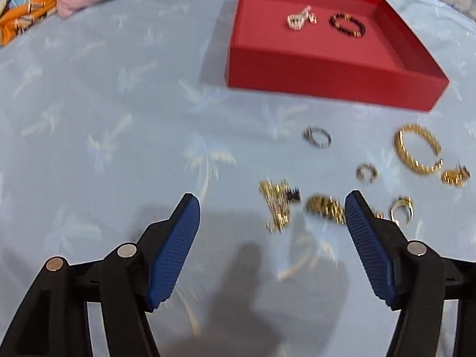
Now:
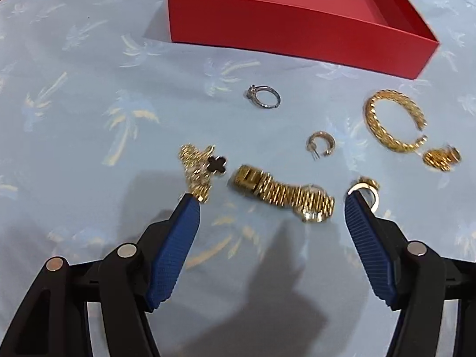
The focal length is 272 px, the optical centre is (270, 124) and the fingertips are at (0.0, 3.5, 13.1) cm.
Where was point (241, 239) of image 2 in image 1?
[319, 253]
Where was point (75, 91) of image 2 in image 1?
[143, 134]
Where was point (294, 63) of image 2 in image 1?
[334, 105]
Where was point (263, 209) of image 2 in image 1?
[333, 228]
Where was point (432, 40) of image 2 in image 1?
[443, 79]
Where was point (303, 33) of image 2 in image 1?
[343, 81]
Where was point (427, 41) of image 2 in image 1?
[439, 80]
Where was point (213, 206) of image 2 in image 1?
[293, 228]
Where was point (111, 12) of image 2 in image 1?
[158, 55]
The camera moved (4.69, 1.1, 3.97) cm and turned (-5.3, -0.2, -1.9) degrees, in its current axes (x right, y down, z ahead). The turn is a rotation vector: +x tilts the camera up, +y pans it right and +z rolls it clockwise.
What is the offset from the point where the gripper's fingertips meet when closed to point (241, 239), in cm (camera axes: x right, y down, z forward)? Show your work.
Same point in image 1: (319, 253)
Lens distortion: too large to triangulate
Estimated depth ≈ 13.6 cm
Right of the camera ≈ -1.5 cm
Down from the camera ≈ 6.2 cm
From the fingertips = (right, down, depth) - fingertips = (-1.5, 6.2, 13.6) - (0.0, 3.5, 13.1) = (-1.5, 2.7, 0.5) cm
Between the fingers? no
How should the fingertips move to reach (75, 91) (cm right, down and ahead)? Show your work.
Same point in image 1: (143, 134)
Lens distortion: too large to triangulate
Estimated depth ≈ 17.0 cm
Right of the camera ≈ -15.1 cm
Down from the camera ≈ -2.5 cm
From the fingertips = (right, down, depth) - fingertips = (-15.1, -2.5, 17.0) - (0.0, 3.5, 13.1) = (-15.1, -6.0, 3.9) cm
Between the fingers? no
